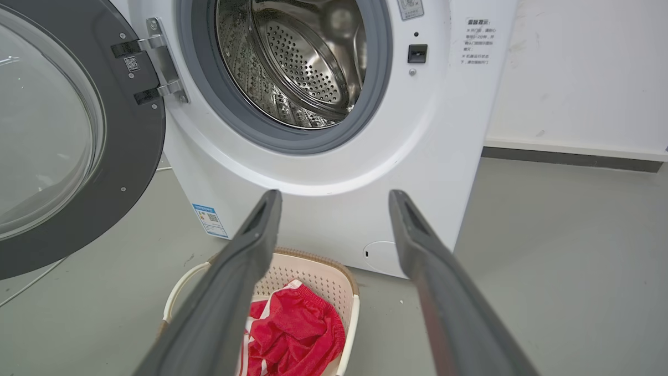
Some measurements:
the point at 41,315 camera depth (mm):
624
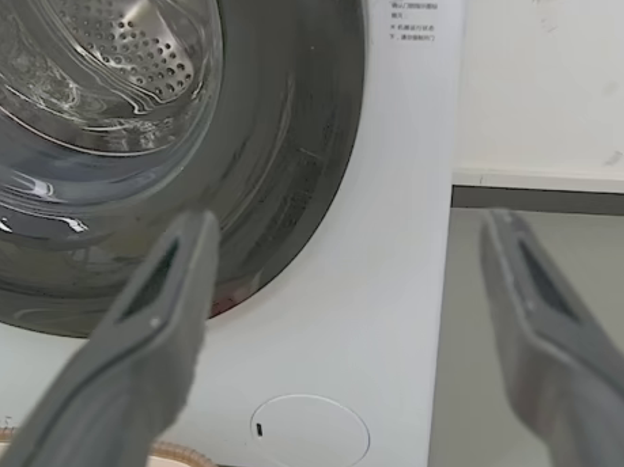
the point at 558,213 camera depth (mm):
1124
